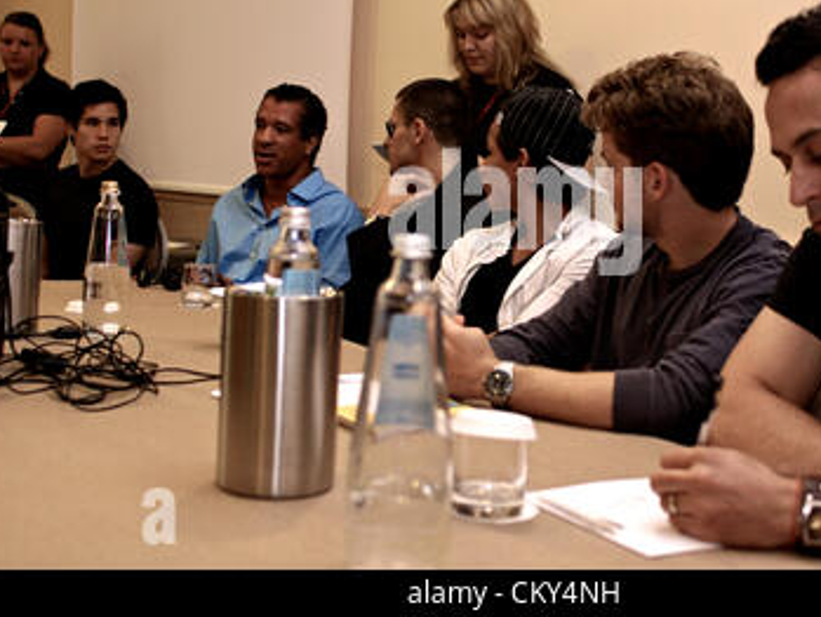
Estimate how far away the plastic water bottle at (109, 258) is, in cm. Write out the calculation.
Edges: (116, 182), (97, 330)
Physical size ≈ 30.9 cm
Size in the image = √((116 − 97)² + (330 − 182)²) = 149 px
Focal length ≈ 1080 px
Depth = focal length × physical size ÷ size in the image = 1080 × 30.9 ÷ 149 = 224.0 cm
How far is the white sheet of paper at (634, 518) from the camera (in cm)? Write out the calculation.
Edges: (532, 494), (715, 547)
Physical size ≈ 18.8 cm
Size in the image = √((715 − 532)² + (547 − 494)²) = 191 px
Depth = focal length × physical size ÷ size in the image = 1080 × 18.8 ÷ 191 = 106.3 cm
